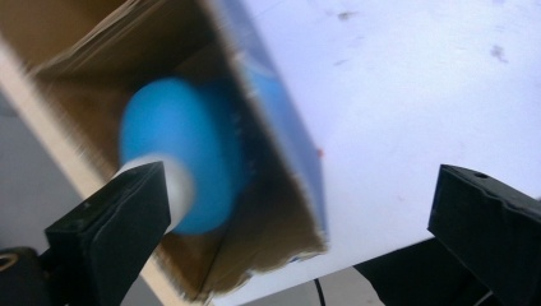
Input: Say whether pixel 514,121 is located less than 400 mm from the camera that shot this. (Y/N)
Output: Y.
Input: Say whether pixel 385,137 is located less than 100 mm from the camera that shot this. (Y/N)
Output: N.
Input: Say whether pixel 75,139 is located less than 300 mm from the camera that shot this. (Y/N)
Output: Y.
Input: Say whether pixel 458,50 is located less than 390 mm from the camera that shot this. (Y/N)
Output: Y.
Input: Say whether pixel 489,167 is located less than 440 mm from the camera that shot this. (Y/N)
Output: Y.
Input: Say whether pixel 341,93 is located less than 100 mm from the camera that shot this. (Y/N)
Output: N.
